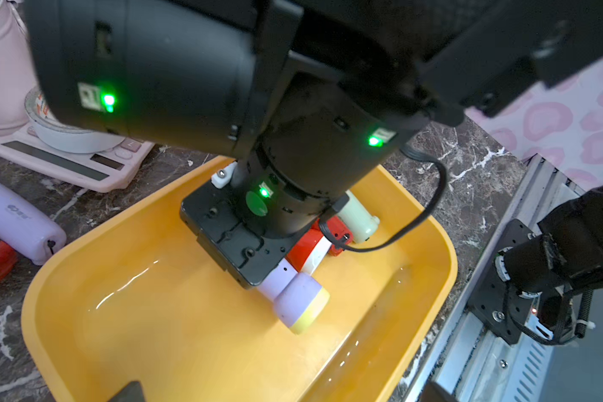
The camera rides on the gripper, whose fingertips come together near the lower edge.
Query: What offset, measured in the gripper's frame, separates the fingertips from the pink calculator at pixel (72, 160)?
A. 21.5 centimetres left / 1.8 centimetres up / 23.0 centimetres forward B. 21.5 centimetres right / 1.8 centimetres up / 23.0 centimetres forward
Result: A. 21.5 centimetres left / 1.8 centimetres up / 23.0 centimetres forward
